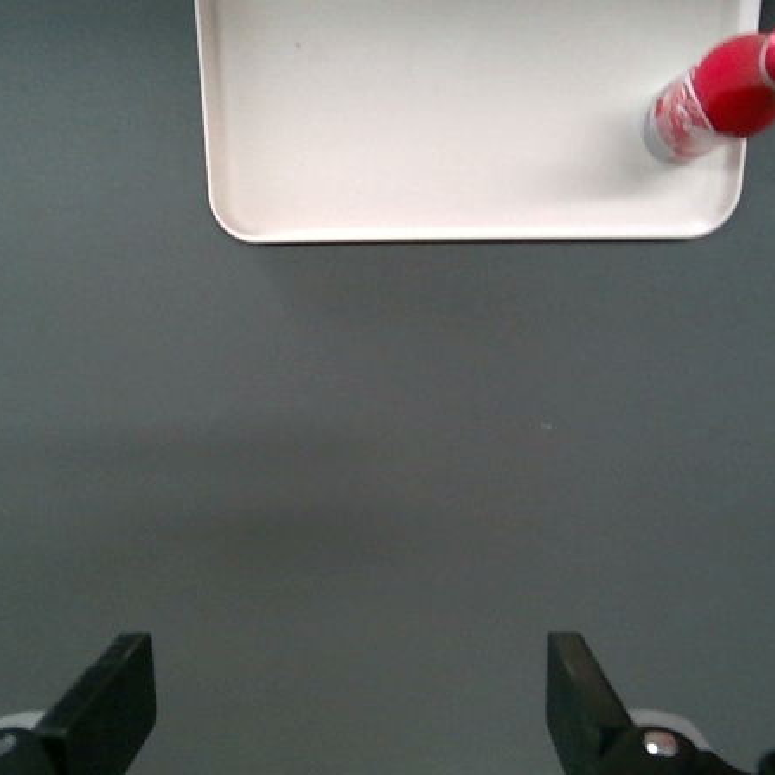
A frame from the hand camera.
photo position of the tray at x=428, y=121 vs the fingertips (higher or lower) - Higher.
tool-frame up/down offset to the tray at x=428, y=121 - Up: 22.1 cm.
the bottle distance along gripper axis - 21.0 cm.
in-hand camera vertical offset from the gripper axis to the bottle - Up: 19.2 cm.
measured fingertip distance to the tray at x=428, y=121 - 41.6 cm.
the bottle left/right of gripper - Right.
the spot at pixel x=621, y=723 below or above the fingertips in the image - Below.
